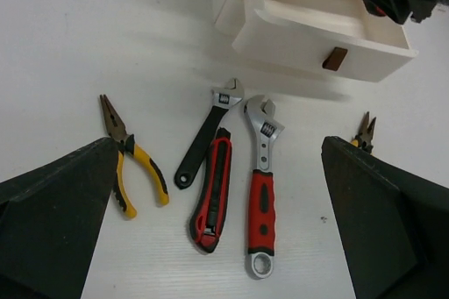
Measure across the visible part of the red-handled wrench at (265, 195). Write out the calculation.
Actual size ~ 25.2 cm
Edge pixels: (263, 95), (268, 275)
Size in the image = sqrt((268 - 263)**2 + (275 - 95)**2) = 180 px
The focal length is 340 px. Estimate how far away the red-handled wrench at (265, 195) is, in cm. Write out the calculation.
Depth = focal length * actual size / size in the image = 340 * 25.2 / 180 = 47.6 cm
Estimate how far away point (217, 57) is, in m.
0.55
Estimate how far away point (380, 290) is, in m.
0.09
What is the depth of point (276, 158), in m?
0.49
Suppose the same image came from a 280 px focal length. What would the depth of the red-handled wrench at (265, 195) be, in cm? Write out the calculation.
Depth = focal length * actual size / size in the image = 280 * 25.2 / 180 = 39.2 cm
